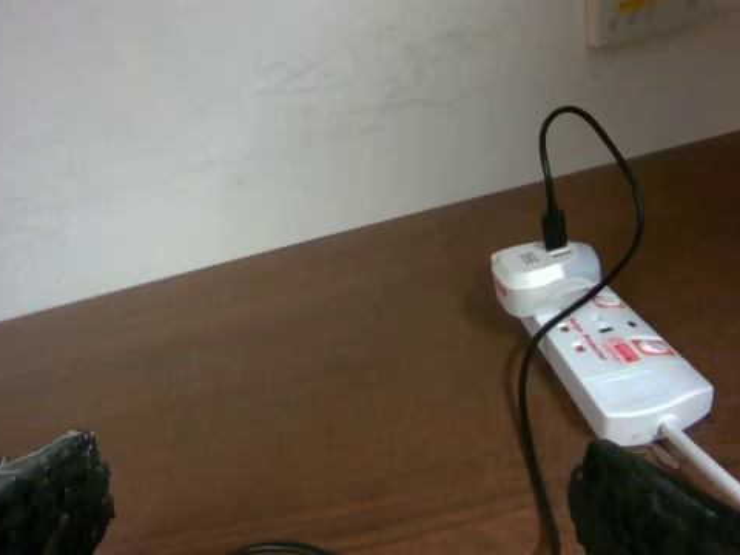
Looking at the power strip, how wide is it in mm? A rough figure will do. Answer in JSON.
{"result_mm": 88}
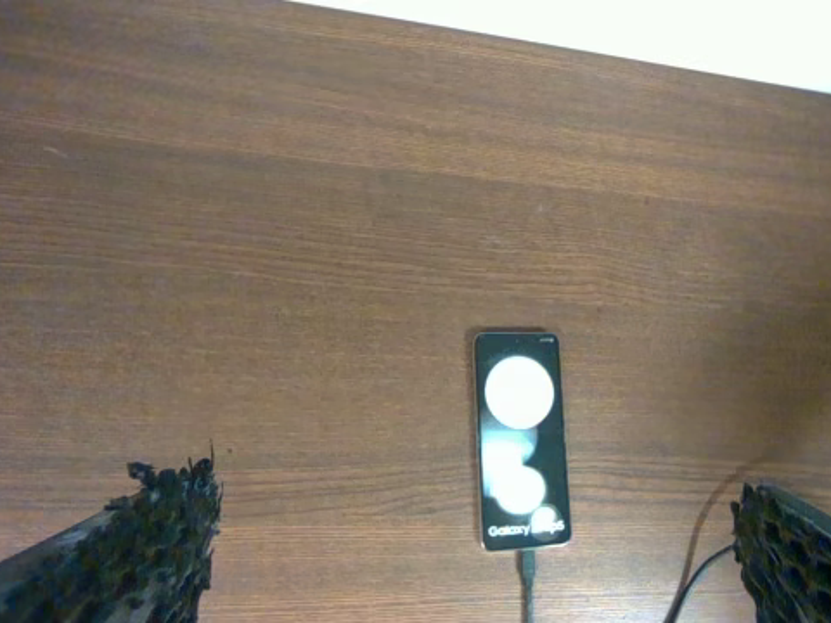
Looking at the phone, how wide is it in mm? A rough figure will do. Answer in JSON.
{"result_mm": 69}
